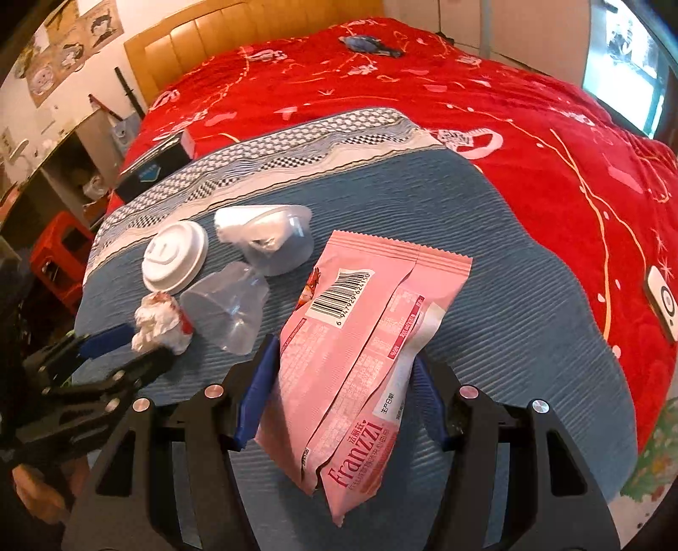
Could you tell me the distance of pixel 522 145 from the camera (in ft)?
1.017

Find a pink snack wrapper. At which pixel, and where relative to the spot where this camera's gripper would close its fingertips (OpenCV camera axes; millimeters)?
(360,321), offset (7, -17, -26)

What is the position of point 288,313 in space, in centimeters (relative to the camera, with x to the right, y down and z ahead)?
(-4.0, 3.1, 19.7)

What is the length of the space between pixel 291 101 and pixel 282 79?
0.322m

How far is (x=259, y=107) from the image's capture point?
483 millimetres

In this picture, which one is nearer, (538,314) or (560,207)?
(538,314)

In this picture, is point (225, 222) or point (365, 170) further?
point (365, 170)

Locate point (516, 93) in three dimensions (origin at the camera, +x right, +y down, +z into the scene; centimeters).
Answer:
(49.6, -51.1, 47.7)

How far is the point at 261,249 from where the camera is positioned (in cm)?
17.7

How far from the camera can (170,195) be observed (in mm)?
347

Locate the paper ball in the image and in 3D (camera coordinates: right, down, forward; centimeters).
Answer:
[161, 321], at (-13.4, 3.6, 15.9)

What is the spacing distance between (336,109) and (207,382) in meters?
0.469

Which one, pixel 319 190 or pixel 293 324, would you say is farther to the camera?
pixel 319 190

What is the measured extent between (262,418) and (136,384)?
0.088 m

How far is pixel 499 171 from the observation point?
0.277 meters

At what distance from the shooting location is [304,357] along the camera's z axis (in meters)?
0.102

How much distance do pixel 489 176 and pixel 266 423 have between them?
0.335 m

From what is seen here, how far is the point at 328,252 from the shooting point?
0.139 metres

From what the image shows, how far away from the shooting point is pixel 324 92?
0.485m
